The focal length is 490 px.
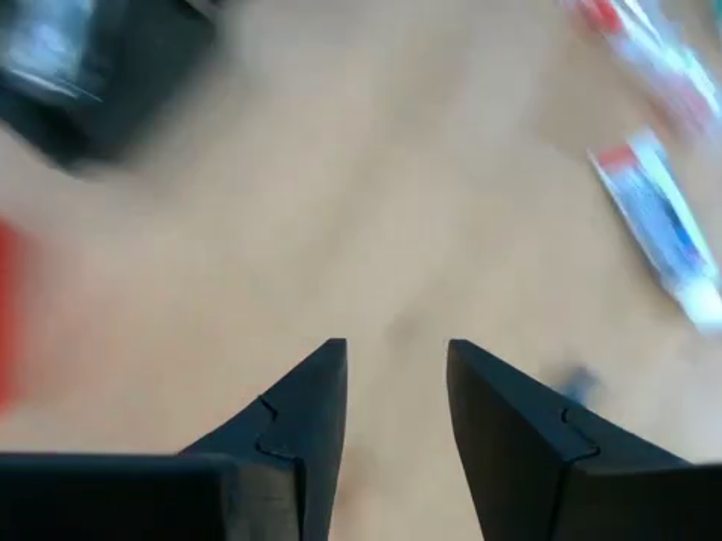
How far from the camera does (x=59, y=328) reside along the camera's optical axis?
0.774 feet

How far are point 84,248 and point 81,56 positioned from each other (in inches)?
3.70

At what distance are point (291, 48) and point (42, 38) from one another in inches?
4.62

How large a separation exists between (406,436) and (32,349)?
7.52 inches

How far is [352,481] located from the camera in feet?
0.797

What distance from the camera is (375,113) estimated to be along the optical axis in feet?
0.842

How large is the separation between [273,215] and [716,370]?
0.250m

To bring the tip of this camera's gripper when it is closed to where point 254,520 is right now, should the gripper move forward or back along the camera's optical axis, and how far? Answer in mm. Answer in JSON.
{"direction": "back", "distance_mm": 67}

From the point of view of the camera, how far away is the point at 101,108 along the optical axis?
0.242 m

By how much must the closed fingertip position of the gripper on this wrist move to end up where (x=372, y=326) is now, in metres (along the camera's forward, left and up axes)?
(0.139, 0.002, -0.009)

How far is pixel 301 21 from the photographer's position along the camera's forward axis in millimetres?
256

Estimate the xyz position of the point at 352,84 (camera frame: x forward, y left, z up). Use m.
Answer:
(0.257, 0.005, 0.097)

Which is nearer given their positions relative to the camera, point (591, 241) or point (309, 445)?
point (309, 445)

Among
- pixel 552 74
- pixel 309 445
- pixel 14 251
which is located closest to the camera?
pixel 309 445

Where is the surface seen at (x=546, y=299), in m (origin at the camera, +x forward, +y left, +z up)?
(0.258, -0.097, -0.016)

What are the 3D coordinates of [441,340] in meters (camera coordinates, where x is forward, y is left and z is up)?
(0.251, -0.041, -0.036)

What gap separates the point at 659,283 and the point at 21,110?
0.328 m

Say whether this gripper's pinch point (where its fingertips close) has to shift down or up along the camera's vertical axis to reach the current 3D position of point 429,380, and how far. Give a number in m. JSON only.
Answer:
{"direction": "down", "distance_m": 0.036}

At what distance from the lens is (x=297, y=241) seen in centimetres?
24.9

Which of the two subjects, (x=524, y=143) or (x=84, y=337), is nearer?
(x=84, y=337)

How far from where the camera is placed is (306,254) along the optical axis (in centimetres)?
24.9

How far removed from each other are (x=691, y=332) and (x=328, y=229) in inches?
7.95

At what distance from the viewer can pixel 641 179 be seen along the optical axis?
0.259 m

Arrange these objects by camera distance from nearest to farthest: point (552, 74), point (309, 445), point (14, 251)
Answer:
point (309, 445) < point (14, 251) < point (552, 74)

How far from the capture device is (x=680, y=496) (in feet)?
0.133

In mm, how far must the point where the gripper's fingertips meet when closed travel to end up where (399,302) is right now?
142
